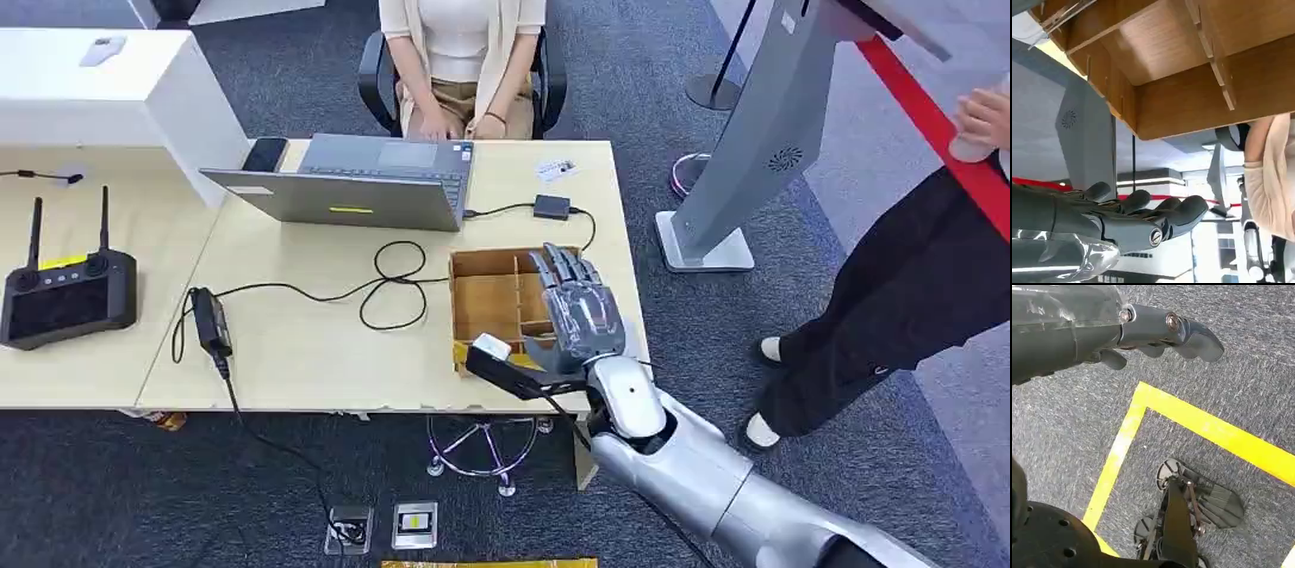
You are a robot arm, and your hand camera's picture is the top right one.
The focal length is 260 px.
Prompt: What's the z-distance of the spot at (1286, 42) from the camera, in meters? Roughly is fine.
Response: 0.21 meters, roughly.

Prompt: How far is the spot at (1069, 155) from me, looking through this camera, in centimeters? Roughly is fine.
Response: Approximately 117 centimeters.

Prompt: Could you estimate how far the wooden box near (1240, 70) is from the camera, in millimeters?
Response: Around 223 millimeters.

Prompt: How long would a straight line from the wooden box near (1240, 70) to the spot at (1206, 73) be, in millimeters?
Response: I get 30 millimeters.

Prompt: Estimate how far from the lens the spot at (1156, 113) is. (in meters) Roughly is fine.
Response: Roughly 0.25 meters.

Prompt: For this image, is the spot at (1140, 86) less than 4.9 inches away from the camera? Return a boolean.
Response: False

